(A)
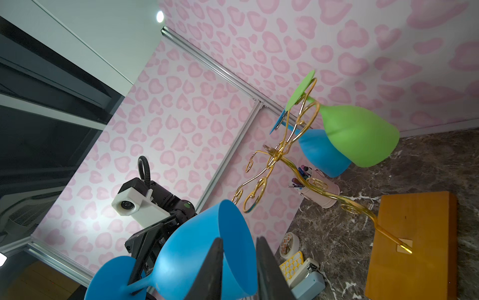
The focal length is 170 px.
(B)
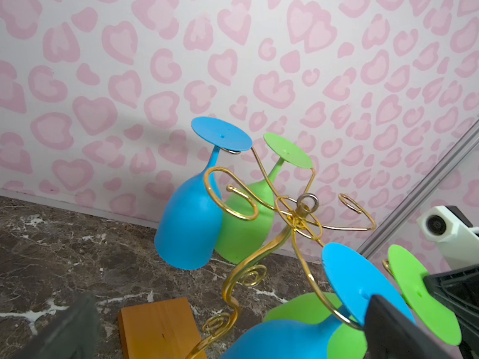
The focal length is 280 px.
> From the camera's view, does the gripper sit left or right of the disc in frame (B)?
left
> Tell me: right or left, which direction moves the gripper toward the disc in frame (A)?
left
